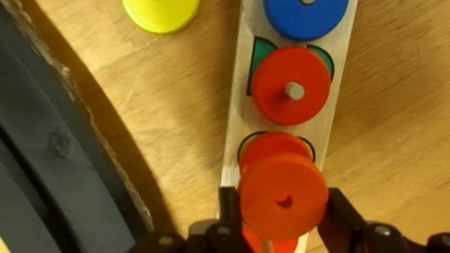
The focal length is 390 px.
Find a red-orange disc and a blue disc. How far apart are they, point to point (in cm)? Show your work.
Red-orange disc: pixel (277, 109), depth ≈ 18.5 cm
Blue disc: pixel (307, 3), depth ≈ 16.7 cm
Difference in the image plane ≈ 4.4 cm
Depth difference = 18.5 - 16.7 = 1.8 cm
Distance = sqrt(difference in the image plane^2 + depth difference^2) = sqrt(4.4^2 + 1.8^2) = 4.8 cm
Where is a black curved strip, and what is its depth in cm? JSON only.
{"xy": [45, 128], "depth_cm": 17.0}
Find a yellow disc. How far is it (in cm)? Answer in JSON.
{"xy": [160, 0], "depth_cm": 18.1}
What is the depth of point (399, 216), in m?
0.234
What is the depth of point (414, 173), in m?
0.225
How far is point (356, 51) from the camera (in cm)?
20.2
